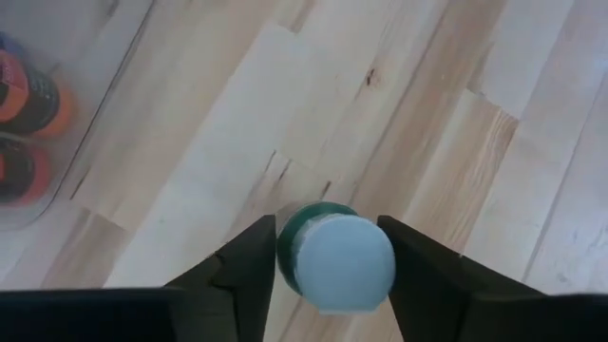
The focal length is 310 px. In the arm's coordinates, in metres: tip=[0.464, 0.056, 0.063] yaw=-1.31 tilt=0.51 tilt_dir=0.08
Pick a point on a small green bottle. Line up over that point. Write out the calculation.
Small green bottle: pixel (334, 258)
Going straight down, the gripper lands at: (334, 228)
Offset right in the image ≈ -0.006 m
Offset up in the image ≈ -0.007 m
Image right, in the arm's axes = (cos(yaw), sin(yaw)) = (cos(-1.31), sin(-1.31)) = (0.258, -0.966)
Image up, in the arm's axes = (-sin(yaw), cos(yaw)) = (0.966, 0.258)
Move = offset right · image right + offset up · image up = -0.006 · (0.258, -0.966) + (-0.007) · (0.966, 0.258) = (-0.008, 0.004) m
Target = tip + move = (0.464, 0.056) + (-0.008, 0.004) = (0.456, 0.060) m
Length of the move = √((-0.008)² + 0.004²) = 0.009 m
Lined up already (within 0.02 m)? 0.009 < 0.02, so yes
